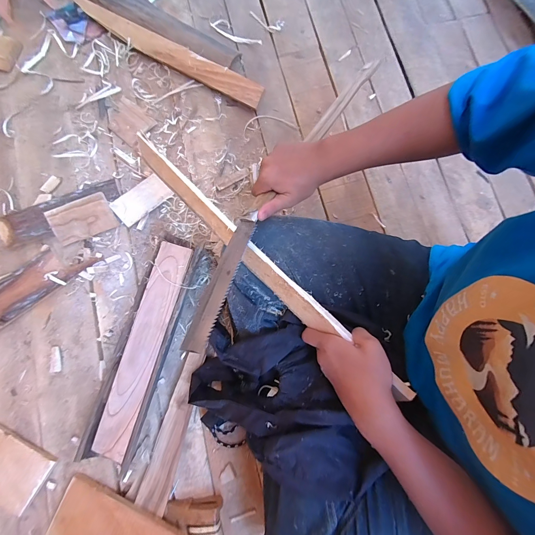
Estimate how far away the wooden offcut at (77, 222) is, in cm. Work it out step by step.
Endpoints: (52, 231), (110, 208)
Real span ≈ 13.1 cm
Apparent span = sqrt((110 - 52)^2 + (231 - 208)^2) = 62 px
Focal length ≈ 280 px
Depth = focal length * real span / apparent span = 280 * 13.1 / 62 = 59.2 cm
